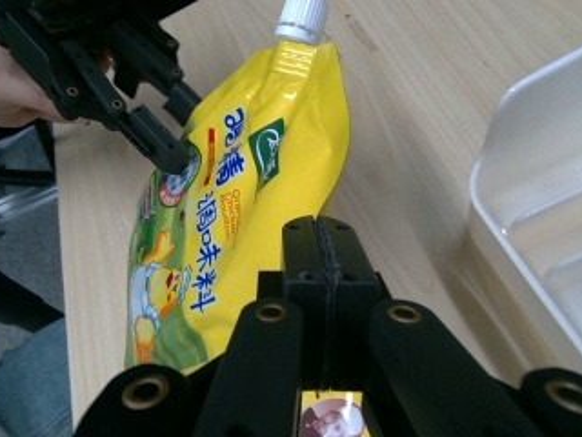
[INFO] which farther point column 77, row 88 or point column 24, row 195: Point column 24, row 195
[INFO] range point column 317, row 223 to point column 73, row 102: 0.160 metres
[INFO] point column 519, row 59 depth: 0.268 metres
